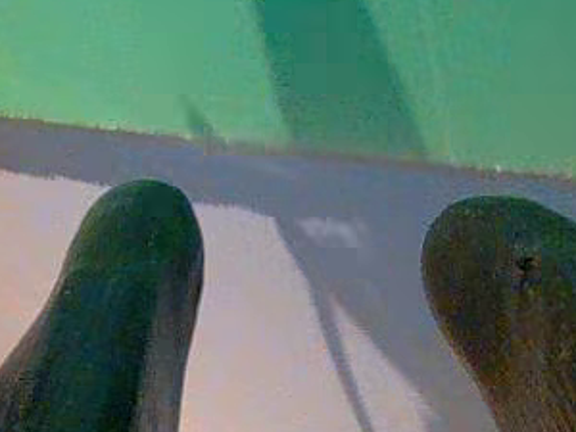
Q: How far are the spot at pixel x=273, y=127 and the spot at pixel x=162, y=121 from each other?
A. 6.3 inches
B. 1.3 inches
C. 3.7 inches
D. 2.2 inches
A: D
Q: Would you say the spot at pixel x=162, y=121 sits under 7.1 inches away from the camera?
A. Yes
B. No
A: B
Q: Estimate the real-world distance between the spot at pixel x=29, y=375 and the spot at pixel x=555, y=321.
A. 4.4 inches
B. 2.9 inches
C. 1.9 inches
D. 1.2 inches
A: C
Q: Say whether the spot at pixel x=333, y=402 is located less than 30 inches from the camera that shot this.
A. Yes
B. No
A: A
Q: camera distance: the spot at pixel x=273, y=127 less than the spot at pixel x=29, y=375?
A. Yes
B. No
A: B
